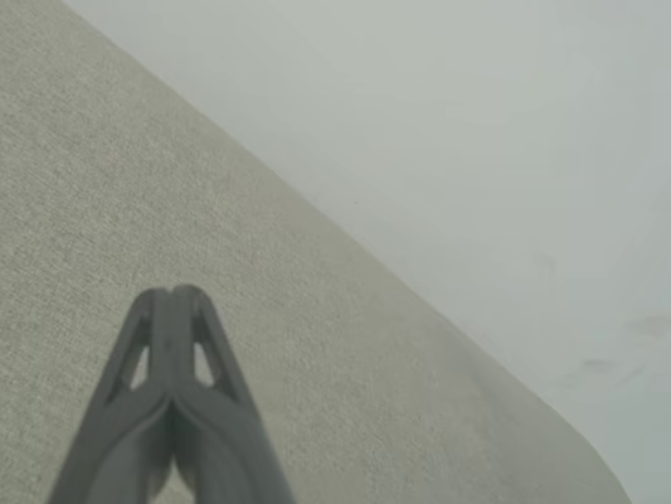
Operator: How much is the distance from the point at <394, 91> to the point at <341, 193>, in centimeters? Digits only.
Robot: 13.1
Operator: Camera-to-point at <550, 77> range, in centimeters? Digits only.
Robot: 68.4
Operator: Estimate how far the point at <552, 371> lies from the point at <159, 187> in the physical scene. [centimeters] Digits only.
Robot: 77.1
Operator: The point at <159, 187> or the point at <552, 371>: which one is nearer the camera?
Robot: point at <159, 187>
